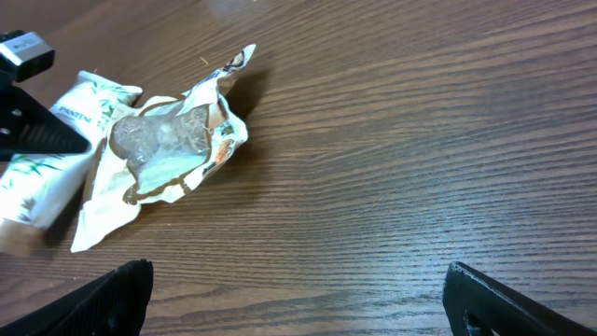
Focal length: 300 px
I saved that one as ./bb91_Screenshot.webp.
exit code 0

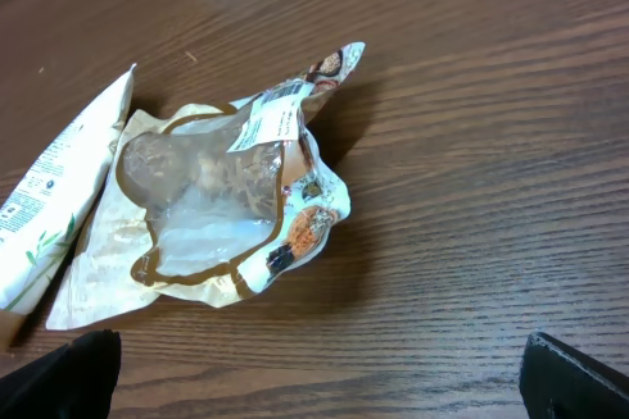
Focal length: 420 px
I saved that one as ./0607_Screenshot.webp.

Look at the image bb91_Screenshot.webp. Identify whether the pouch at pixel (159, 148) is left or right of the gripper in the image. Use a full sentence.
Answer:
In the photo, the pouch at pixel (159, 148) is found to the left of the gripper.
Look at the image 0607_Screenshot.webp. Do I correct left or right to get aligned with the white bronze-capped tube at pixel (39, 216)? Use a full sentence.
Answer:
Horizontally, the white bronze-capped tube at pixel (39, 216) is offset from the gripper to the left.
